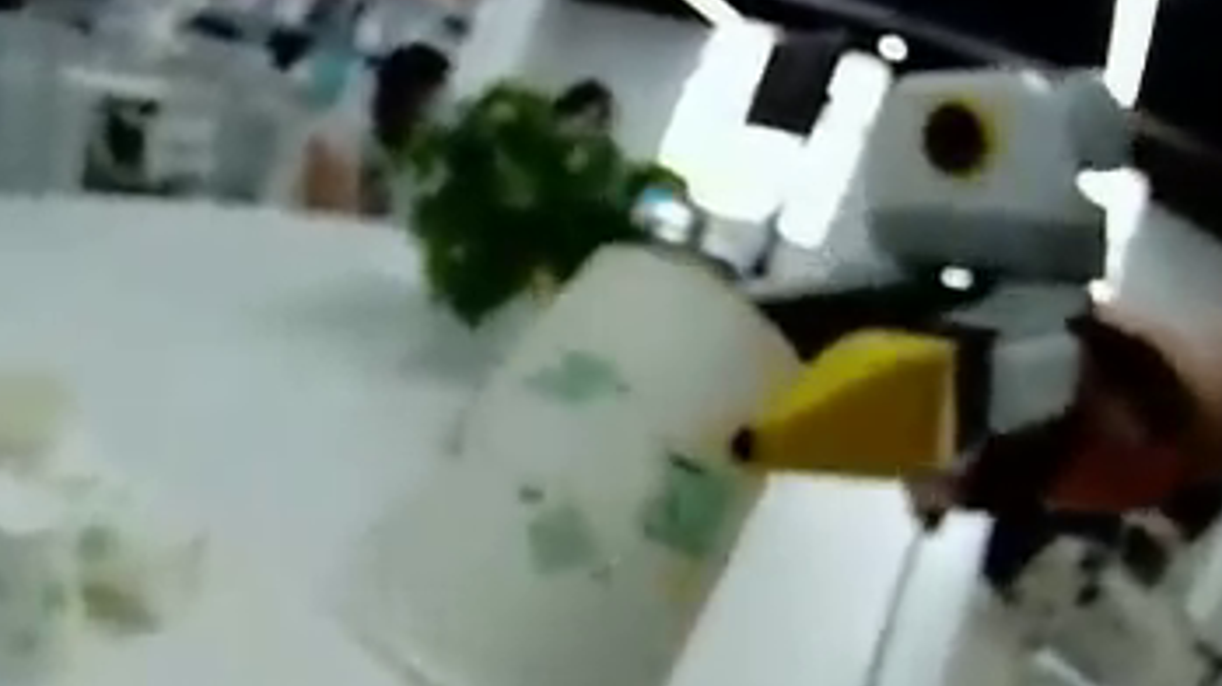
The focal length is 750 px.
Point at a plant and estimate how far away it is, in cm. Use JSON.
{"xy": [523, 197], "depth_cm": 68.2}
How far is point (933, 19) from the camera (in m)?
3.82
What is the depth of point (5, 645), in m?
0.24
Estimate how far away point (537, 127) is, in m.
0.73
